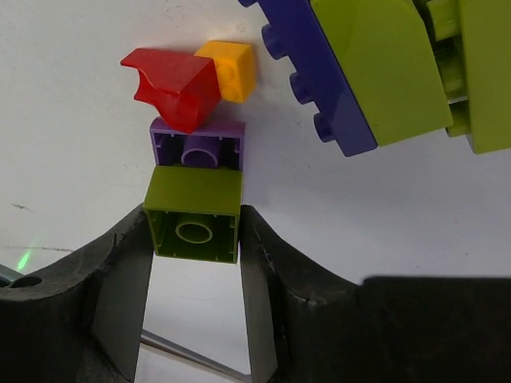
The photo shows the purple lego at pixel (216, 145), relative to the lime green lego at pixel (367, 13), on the left.
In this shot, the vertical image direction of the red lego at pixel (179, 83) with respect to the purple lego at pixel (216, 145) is up.
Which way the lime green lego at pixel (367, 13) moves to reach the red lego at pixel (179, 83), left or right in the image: left.
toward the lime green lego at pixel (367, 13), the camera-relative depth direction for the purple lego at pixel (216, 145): closer
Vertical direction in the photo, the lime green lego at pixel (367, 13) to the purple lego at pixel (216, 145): down.
